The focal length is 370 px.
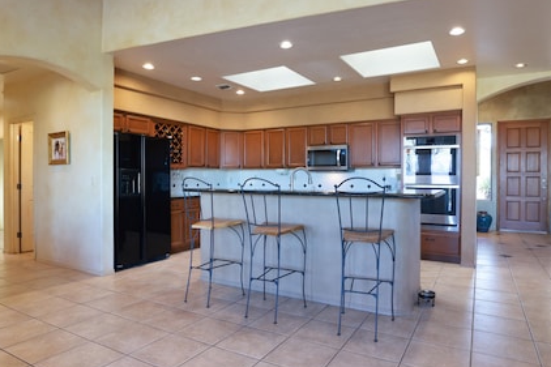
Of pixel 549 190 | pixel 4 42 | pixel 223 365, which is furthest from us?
pixel 549 190

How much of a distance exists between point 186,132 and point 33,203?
2.57m

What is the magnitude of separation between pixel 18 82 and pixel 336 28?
5002 millimetres

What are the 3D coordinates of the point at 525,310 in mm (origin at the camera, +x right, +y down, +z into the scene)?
(2310, 1169, 3408)

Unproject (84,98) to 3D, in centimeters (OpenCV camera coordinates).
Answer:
(-243, -108, 471)

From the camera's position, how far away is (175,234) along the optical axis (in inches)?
237

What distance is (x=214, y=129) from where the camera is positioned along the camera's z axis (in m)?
7.13

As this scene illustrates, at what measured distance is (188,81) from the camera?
19.0 ft

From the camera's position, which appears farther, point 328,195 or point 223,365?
point 328,195

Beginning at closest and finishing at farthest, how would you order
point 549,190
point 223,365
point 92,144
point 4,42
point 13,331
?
point 223,365 < point 13,331 < point 4,42 < point 92,144 < point 549,190

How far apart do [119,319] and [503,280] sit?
4.23 m

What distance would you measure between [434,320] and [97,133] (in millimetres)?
4233

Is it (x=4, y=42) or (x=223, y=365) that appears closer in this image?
(x=223, y=365)

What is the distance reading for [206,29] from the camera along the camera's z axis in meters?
3.73

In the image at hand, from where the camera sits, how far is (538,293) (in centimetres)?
390

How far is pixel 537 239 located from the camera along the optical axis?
7115mm

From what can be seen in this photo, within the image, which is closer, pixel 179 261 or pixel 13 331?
pixel 13 331

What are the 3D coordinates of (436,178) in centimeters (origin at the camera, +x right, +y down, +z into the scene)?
(233, -8, 532)

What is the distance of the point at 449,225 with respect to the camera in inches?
205

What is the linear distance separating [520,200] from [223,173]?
6364 mm

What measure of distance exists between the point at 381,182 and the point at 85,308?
470 centimetres

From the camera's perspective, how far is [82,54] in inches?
168

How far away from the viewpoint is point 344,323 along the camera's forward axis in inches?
123
